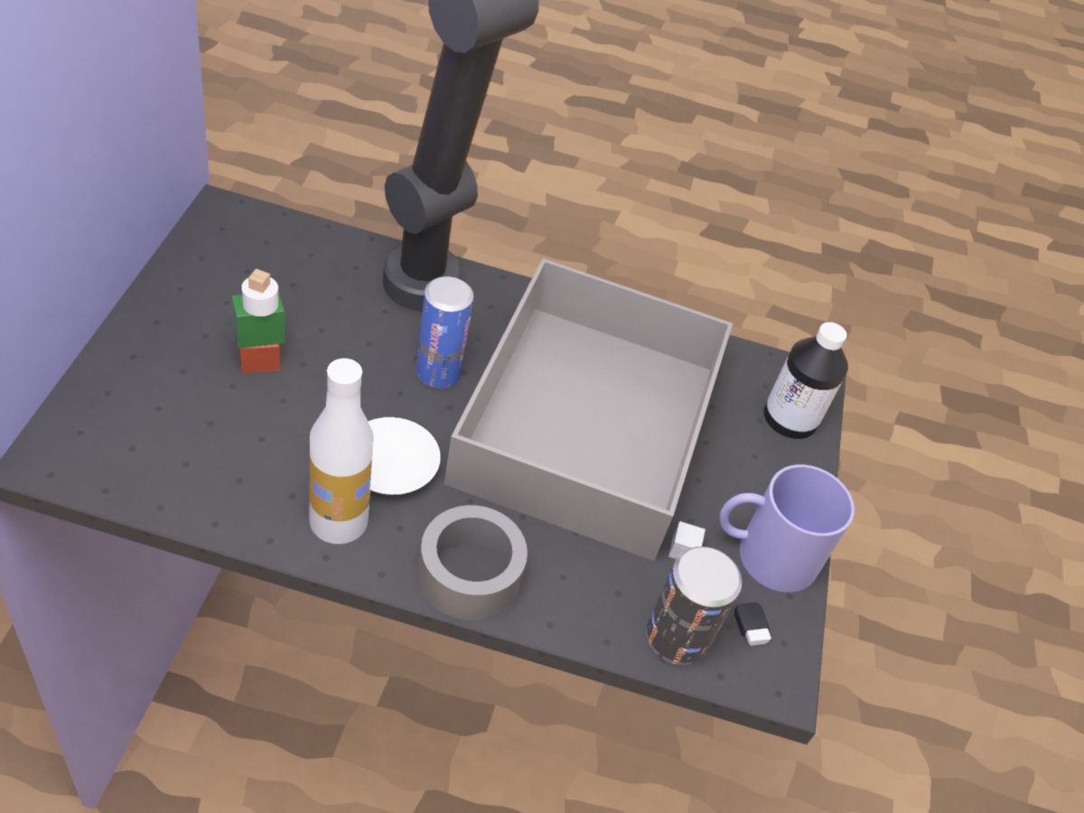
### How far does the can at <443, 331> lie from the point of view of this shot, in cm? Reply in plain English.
It's about 125 cm away.

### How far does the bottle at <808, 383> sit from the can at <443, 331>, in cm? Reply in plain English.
42 cm

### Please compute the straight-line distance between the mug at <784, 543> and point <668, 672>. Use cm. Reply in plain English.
Approximately 18 cm.

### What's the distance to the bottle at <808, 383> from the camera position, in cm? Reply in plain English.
Looks like 129 cm.

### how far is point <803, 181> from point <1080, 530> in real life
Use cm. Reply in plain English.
My estimate is 121 cm.

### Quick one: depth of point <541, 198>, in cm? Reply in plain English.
Estimated at 292 cm.

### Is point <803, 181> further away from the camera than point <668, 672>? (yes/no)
Yes

